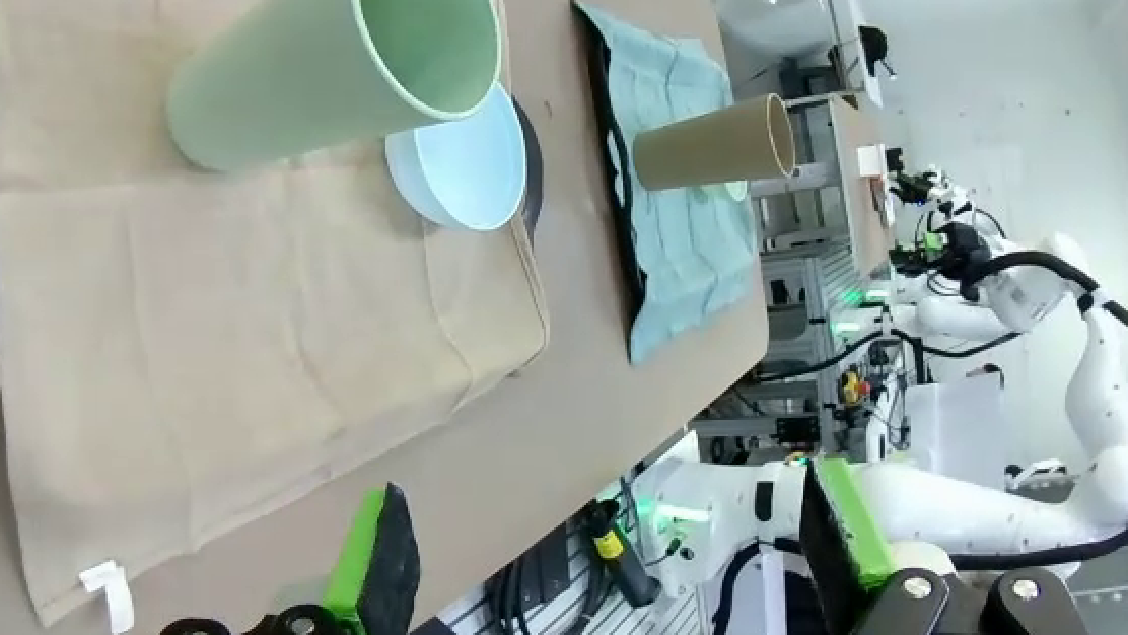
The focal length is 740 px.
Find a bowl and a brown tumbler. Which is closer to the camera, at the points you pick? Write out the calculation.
Bowl: at (455, 171), depth ≈ 45.1 cm
Brown tumbler: at (743, 140), depth ≈ 70.9 cm
Compare the depths: 45.1 < 70.9
Closer: bowl
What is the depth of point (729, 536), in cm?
98.3
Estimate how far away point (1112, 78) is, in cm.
445.3
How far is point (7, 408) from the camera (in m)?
0.23
